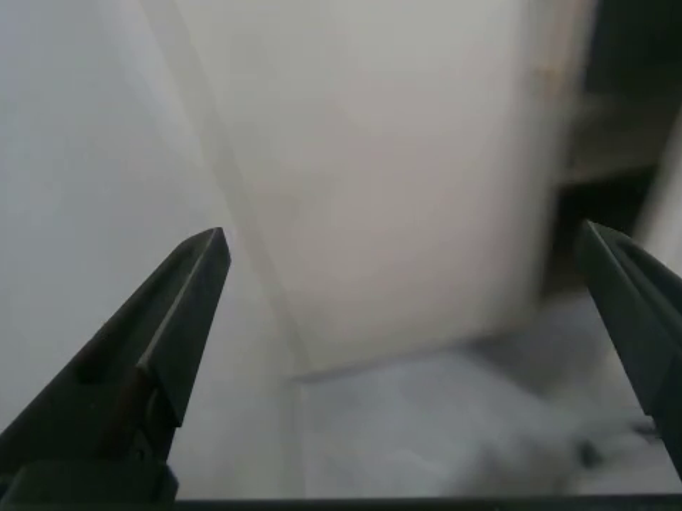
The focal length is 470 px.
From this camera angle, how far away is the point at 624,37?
0.456 metres

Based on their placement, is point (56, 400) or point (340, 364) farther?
point (340, 364)

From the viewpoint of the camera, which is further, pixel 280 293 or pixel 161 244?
pixel 280 293

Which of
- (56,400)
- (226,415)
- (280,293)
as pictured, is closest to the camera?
(56,400)

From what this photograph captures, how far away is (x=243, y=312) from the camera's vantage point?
56.6 centimetres

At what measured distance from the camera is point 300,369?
30.66 inches

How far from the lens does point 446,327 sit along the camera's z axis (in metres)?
0.763

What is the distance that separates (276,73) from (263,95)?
0.082 ft

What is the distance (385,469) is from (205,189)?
56.8 centimetres

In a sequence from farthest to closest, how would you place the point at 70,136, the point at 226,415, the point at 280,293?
the point at 280,293, the point at 226,415, the point at 70,136

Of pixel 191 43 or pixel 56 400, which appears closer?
pixel 56 400

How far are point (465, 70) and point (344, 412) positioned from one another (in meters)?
0.641

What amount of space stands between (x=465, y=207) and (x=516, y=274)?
185 mm

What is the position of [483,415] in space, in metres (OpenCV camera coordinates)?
(0.258, 0.290, 0.813)

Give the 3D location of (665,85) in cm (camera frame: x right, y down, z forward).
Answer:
(37.8, -19.8, 51.0)

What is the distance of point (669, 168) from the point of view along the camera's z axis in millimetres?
609

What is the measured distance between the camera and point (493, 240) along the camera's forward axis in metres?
0.641

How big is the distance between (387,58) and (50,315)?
341mm

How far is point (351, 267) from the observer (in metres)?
0.627

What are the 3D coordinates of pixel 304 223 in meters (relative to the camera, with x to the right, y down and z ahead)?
(-0.043, -0.038, 0.556)

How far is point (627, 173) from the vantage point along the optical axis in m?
0.599

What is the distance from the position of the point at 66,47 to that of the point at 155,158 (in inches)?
4.26

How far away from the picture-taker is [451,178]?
54.7 centimetres
